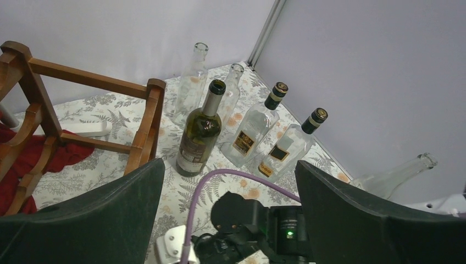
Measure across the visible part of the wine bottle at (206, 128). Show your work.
Physical span ≈ 6.9 cm
Opposite edges: (186, 123), (219, 132)
Apparent span = √((219 - 186)² + (132 - 123)²) = 34 px
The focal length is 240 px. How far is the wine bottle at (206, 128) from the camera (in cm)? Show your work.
Distance = focal length · physical span / apparent span = 240 · 6.9 / 34 = 48.7 cm
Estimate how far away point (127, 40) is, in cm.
59.3
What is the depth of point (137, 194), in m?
0.105
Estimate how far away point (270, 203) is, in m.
0.633
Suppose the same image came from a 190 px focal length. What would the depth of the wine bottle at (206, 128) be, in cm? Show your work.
Distance = focal length · physical span / apparent span = 190 · 6.9 / 34 = 38.6 cm
